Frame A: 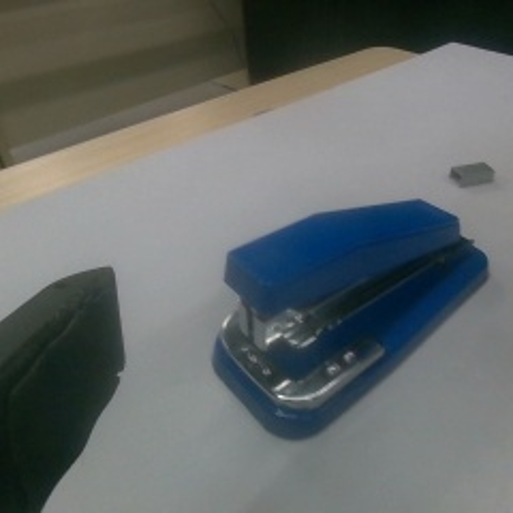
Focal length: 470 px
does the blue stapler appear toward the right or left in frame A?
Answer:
right
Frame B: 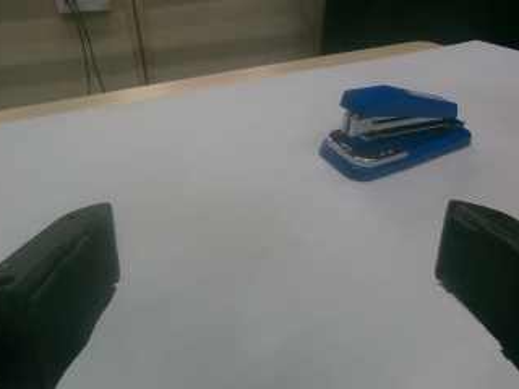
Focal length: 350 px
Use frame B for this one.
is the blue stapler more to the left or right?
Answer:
right
